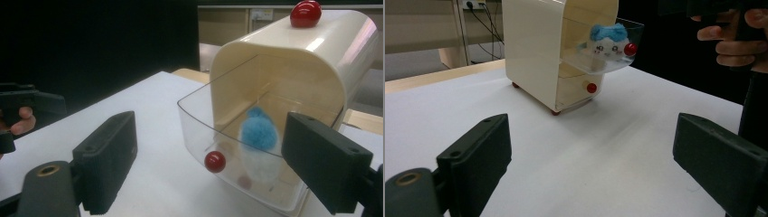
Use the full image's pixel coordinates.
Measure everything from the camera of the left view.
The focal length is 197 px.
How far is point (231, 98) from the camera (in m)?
0.259
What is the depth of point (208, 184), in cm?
30.1
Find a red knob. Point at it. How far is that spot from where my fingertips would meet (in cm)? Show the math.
Where the fingertips would meet: at (206, 119), depth ≈ 11.2 cm
Red knob: at (215, 162), depth ≈ 15.4 cm
Forward = object depth - fingertip depth = 15.4 - 11.2 = 4.2 cm
Right of the fingertips ≈ 1.0 cm
Down from the fingertips ≈ 3.6 cm
Total distance = √(forward² + right² + down²) = √(4.2² + 1.0² + 3.6²) = 5.6 cm
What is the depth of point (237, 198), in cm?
27.8
